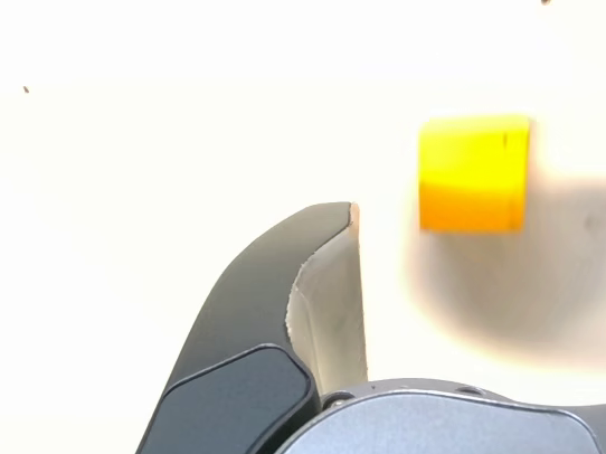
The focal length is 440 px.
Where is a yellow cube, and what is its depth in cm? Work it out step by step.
Location: (473, 157)
Endpoints: (419, 173), (526, 173)
Span in pixels = 526 - 419 = 107 px
Physical span ≈ 3.9 cm
Distance = focal length × physical span / span in pixels = 440 × 3.9 / 107 = 16.0 cm
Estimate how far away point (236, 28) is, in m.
0.199
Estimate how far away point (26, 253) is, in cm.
29.1
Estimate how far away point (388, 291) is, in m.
0.239
